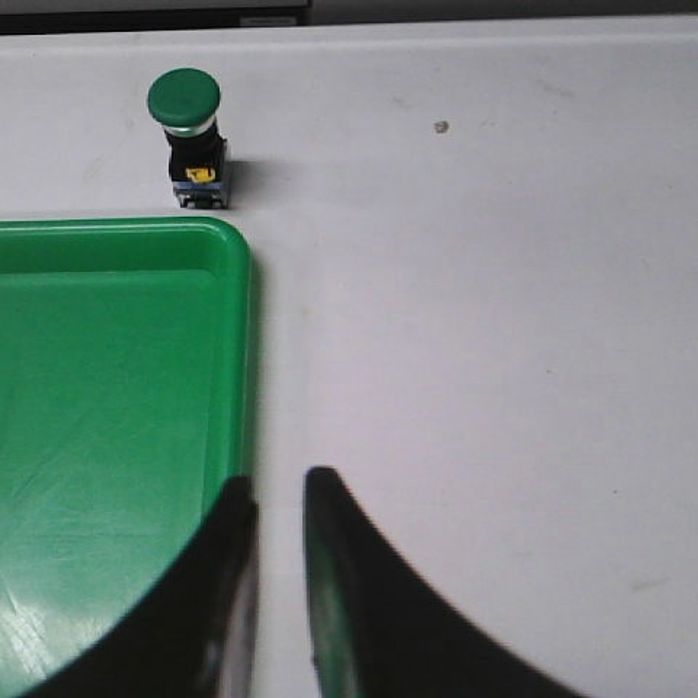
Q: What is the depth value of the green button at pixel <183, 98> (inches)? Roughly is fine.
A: ~14 in
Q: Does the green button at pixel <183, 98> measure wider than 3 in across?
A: no
